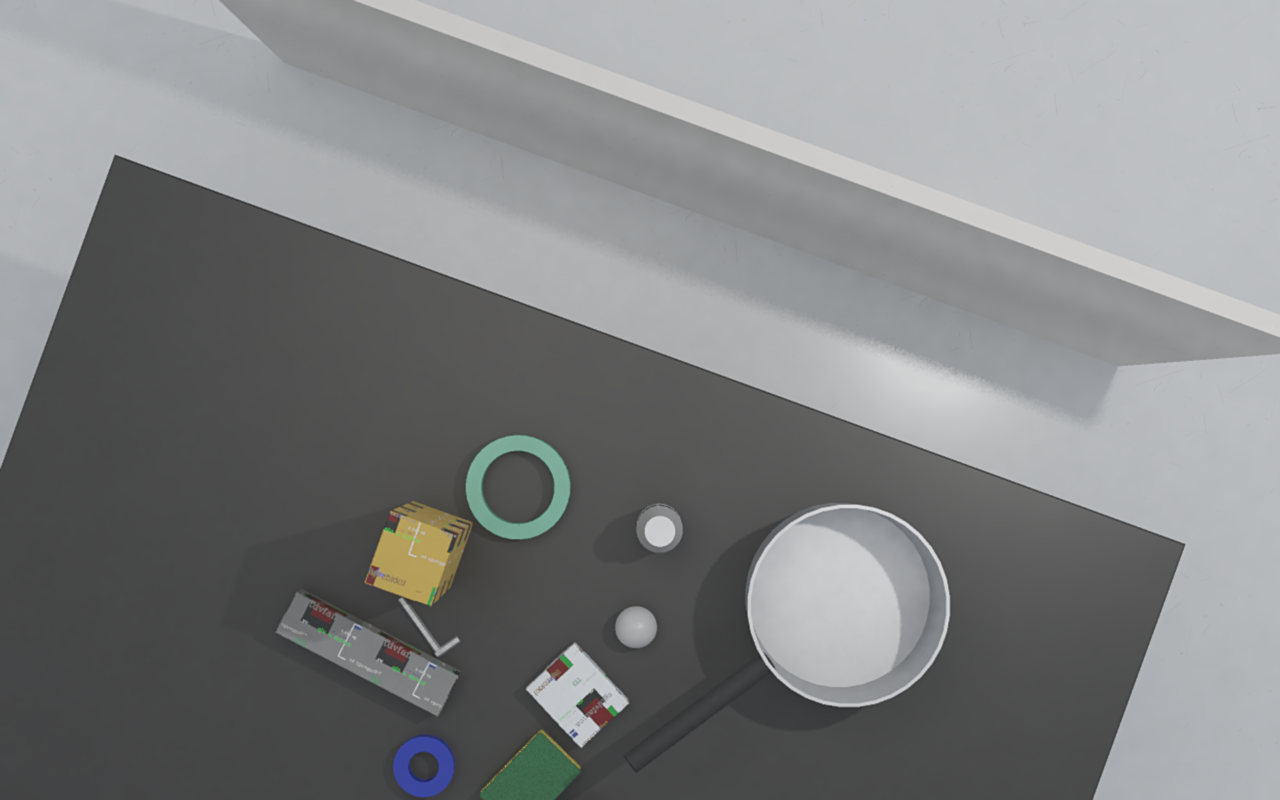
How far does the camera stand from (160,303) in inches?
94.44

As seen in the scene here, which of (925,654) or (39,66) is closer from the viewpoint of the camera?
(925,654)

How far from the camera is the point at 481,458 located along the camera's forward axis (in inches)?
93.48

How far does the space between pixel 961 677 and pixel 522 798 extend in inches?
18.55

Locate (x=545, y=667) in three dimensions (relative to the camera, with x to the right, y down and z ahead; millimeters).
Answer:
(-98, 278, 2398)

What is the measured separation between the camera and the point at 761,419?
2399 millimetres

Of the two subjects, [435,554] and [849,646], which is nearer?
[435,554]

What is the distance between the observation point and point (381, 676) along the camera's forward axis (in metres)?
2.359

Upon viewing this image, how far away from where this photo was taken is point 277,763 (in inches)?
94.41

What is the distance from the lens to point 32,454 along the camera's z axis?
239.8 centimetres

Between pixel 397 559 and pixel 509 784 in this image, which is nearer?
pixel 397 559

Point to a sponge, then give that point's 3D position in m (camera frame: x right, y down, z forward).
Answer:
(534, 773), at (-0.108, 0.384, 2.374)

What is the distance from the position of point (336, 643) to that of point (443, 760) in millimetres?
164

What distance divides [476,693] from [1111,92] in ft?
4.304

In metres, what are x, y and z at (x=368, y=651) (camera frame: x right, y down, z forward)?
(-0.277, 0.257, 2.359)

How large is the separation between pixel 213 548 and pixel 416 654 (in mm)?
242

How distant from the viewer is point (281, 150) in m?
3.136

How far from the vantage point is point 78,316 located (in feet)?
7.870
